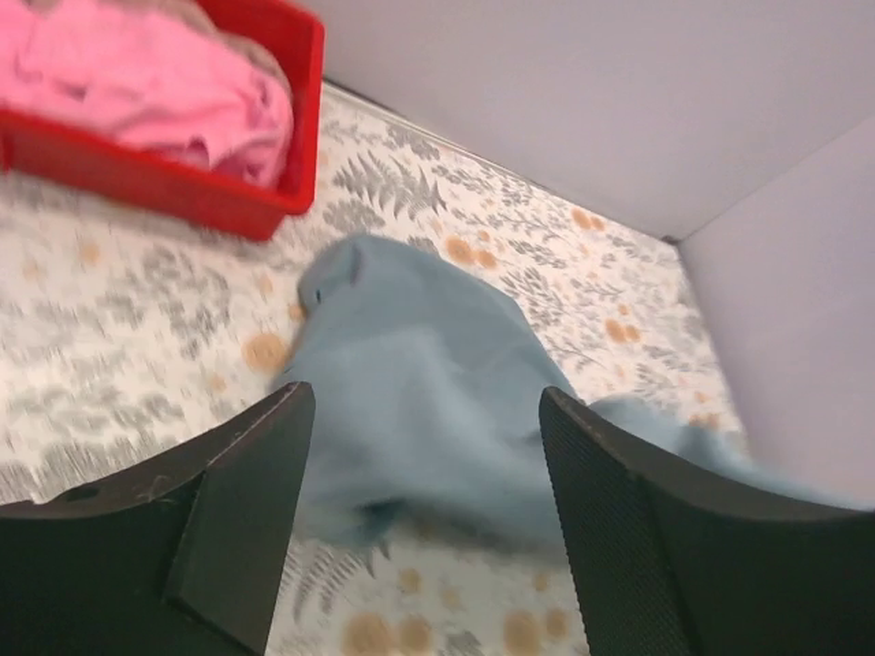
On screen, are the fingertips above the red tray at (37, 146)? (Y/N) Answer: N
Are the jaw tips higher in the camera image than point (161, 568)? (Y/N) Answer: Y
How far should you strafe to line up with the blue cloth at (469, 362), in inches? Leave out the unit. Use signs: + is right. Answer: 1.7
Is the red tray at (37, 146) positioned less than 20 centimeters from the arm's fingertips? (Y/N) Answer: N
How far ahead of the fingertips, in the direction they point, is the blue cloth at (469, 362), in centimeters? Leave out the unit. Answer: 25.1
